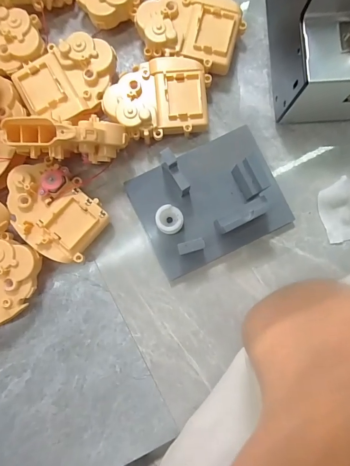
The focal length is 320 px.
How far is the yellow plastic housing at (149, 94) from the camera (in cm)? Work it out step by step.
Edges: (102, 99), (207, 99)
True span: about 10.2 cm
Span in pixels = 207 - 102 = 105 px
Distance from the camera = focal length * true span / span in pixels = 320 * 10.2 / 105 = 31.1 cm
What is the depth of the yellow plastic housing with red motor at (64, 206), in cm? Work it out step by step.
Edges: (8, 175), (94, 240)
True span: about 10.4 cm
Span in pixels = sqrt((94 - 8)^2 + (240 - 175)^2) = 108 px
Distance from the camera = focal length * true span / span in pixels = 320 * 10.4 / 108 = 30.8 cm
